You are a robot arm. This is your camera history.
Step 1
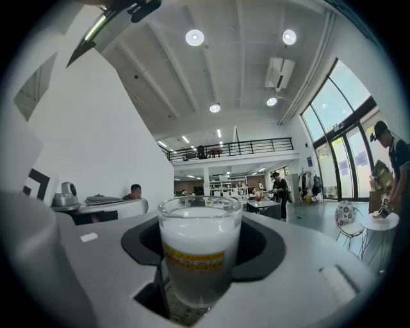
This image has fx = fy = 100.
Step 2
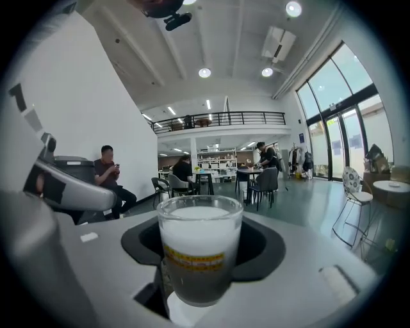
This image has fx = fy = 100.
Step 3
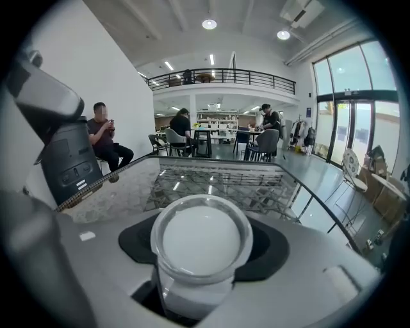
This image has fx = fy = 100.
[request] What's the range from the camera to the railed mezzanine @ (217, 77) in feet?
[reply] 10.8ft
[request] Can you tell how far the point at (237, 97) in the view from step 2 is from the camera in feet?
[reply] 14.3ft
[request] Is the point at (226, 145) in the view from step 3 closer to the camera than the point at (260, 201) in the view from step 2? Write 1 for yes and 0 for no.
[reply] 0
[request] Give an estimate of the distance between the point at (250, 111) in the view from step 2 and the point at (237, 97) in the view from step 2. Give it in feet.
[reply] 3.4ft
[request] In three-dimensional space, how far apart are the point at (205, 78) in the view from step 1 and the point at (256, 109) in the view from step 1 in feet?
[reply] 10.6ft
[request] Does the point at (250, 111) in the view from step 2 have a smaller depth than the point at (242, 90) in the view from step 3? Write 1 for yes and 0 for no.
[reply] 0
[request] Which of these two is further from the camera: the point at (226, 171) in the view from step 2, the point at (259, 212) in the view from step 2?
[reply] The point at (226, 171) in the view from step 2
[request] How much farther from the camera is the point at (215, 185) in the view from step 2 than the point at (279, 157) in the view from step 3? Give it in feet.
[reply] 4.4ft
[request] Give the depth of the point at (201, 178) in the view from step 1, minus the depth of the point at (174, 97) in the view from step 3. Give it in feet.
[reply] 12.5ft
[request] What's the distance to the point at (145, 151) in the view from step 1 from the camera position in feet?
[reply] 7.1ft
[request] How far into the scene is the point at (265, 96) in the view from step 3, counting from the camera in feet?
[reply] 10.2ft
